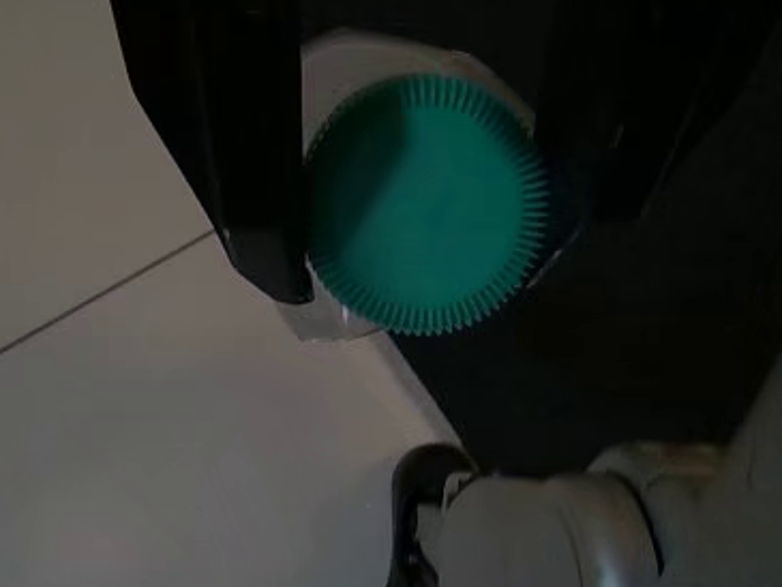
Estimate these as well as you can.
The green cap has a width of 3.0 cm.
The depth at the green cap is 9.5 cm.
